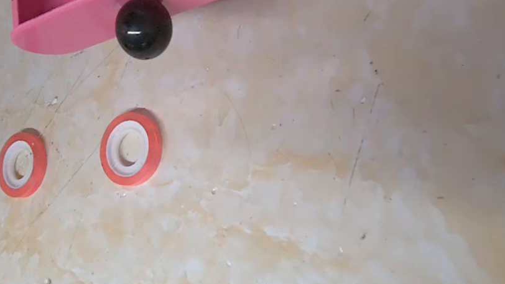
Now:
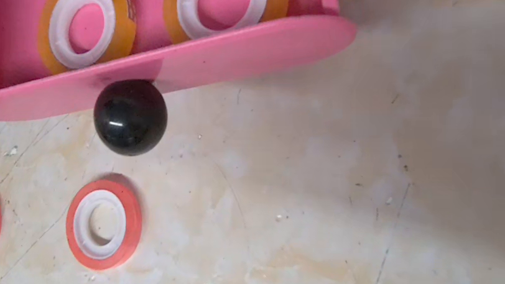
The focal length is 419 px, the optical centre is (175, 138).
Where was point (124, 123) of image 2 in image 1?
[138, 32]
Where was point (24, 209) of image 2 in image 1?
[65, 147]
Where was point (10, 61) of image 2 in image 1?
[51, 3]
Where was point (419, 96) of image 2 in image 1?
[386, 11]
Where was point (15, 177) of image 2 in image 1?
[56, 122]
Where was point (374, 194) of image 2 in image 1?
[350, 96]
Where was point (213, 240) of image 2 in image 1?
[220, 151]
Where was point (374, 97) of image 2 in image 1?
[349, 17]
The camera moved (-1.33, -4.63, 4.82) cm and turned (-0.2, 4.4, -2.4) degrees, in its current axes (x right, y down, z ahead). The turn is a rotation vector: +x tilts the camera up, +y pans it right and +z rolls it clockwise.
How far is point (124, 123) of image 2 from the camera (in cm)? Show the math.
In image 1: (138, 32)
Lens distortion: small, but non-square pixels can throw off triangulation
Depth by eye ≈ 16.7 cm
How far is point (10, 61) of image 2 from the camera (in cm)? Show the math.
In image 1: (51, 3)
Lens distortion: small, but non-square pixels can throw off triangulation
Depth by eye ≈ 21.9 cm
